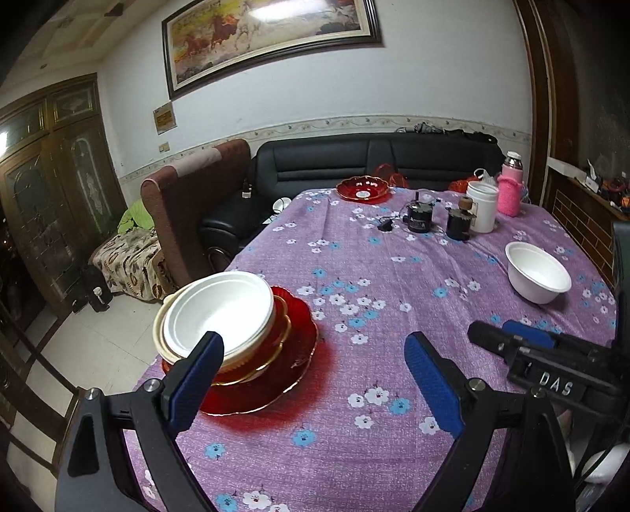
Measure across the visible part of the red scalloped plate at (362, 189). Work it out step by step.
True size: about 16.6 cm
Opposite edges: (336, 185), (388, 191)
Size in the image = sqrt((388 - 336)^2 + (191 - 185)^2) = 52 px
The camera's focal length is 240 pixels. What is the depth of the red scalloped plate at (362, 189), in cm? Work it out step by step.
Distance = focal length * true size / size in the image = 240 * 16.6 / 52 = 76.6 cm
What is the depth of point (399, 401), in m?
0.23
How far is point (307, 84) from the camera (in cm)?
144.2
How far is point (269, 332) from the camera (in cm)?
23.3
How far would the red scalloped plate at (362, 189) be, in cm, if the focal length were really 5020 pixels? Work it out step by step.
Distance = focal length * true size / size in the image = 5020 * 16.6 / 52 = 1602.5 cm
